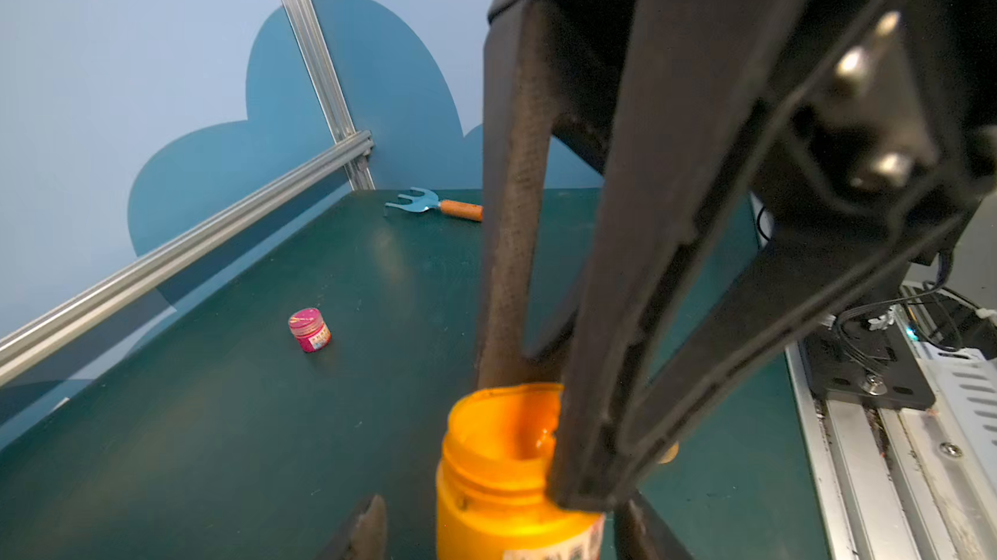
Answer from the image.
Input: From the camera's angle, does the small magenta paint jar @ x=310, y=331 head right if it's pushed away from the orange-yellow plastic paint jar @ x=513, y=545?
A: yes B: no
Output: B
Input: Which sideways nudge to the small magenta paint jar @ x=310, y=331 is the risky one with the orange-yellow plastic paint jar @ x=513, y=545 nearby, right or left from the camera's view?
A: left B: right
Output: B
